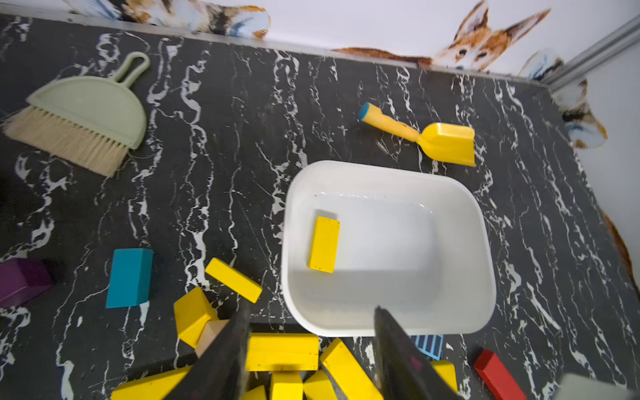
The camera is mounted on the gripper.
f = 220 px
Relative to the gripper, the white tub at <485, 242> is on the right.
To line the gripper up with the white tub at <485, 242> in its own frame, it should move 200 mm to the right and 76 mm down.
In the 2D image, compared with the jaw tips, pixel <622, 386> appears lower.
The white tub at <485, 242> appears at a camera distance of 260 mm.
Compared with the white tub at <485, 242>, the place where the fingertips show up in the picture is lower.
